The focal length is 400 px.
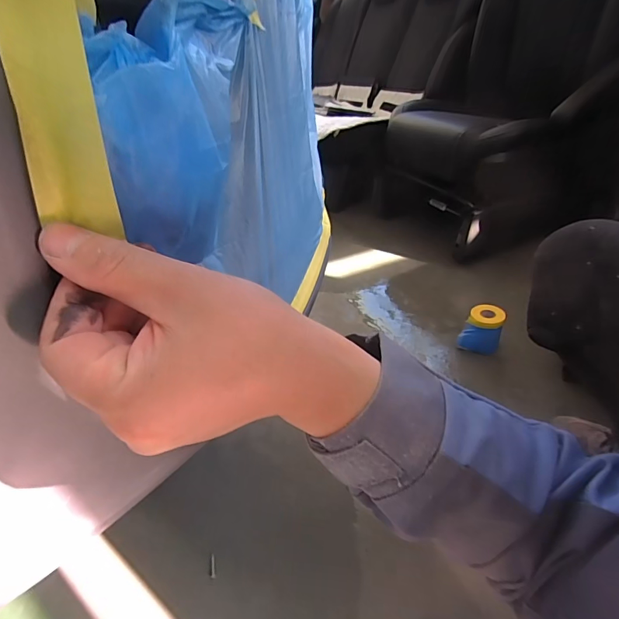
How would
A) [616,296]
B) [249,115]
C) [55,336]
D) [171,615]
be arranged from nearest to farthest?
1. [55,336]
2. [249,115]
3. [616,296]
4. [171,615]

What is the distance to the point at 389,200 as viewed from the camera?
1487 millimetres

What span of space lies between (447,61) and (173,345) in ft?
5.640

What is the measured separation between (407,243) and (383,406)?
1.189 meters

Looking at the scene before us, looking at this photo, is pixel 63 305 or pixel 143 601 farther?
pixel 143 601

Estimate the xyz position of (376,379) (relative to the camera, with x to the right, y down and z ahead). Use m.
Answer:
(0.032, 0.034, 0.194)

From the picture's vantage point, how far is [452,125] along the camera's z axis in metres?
1.089

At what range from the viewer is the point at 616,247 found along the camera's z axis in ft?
1.536

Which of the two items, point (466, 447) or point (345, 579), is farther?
point (345, 579)

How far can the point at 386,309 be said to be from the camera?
42.20 inches

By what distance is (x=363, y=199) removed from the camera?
5.062 ft

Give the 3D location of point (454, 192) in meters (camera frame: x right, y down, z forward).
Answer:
(0.410, -0.329, 1.132)

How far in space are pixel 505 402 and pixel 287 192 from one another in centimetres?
67.5

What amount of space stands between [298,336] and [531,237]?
1124 mm

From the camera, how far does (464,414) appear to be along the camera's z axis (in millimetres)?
227

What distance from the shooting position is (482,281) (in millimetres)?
1097

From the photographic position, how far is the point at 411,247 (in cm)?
129.1

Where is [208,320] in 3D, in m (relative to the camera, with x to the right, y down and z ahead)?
(-0.038, 0.004, 0.150)

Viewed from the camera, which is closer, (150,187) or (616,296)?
(150,187)

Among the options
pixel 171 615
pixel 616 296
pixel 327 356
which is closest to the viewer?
pixel 327 356

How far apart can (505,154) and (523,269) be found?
0.986 feet

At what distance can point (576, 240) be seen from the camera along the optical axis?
0.487 metres

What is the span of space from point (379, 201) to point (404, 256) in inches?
12.80
